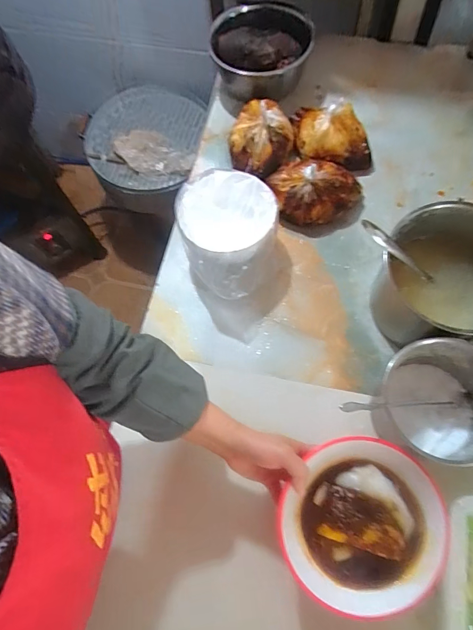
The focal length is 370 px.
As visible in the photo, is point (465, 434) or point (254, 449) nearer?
point (254, 449)

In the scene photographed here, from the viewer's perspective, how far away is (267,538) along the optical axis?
475 mm

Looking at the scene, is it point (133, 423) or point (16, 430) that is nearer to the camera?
point (16, 430)

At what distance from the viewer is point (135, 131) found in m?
1.395

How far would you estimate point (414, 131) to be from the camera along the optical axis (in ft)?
2.642

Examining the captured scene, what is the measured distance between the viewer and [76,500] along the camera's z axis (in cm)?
24.8

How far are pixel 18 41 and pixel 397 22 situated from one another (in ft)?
4.649

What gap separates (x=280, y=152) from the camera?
737mm

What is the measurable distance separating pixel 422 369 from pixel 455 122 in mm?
551

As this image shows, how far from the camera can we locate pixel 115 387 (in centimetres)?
39.1

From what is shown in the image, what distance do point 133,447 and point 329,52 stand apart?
87.2 centimetres

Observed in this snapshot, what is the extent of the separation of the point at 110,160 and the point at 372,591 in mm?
1428

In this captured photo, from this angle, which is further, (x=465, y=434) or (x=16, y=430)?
(x=465, y=434)

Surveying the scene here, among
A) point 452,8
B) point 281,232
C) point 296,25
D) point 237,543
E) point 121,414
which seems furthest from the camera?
point 452,8

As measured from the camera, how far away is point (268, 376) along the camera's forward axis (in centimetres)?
58.0

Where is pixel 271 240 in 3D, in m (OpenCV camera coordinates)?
(0.061, -0.122, 0.648)

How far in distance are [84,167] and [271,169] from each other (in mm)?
1554

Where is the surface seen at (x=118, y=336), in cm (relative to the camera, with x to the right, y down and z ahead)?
(-12.7, 2.6, 40.3)

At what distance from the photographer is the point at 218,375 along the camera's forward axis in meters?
0.591

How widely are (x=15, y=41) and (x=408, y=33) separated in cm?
145.3

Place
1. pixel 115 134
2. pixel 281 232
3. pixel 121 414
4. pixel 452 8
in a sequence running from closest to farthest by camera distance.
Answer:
pixel 121 414 → pixel 281 232 → pixel 452 8 → pixel 115 134

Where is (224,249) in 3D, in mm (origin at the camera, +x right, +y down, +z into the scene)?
(-17, -98, 596)

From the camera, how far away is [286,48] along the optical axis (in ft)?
2.601
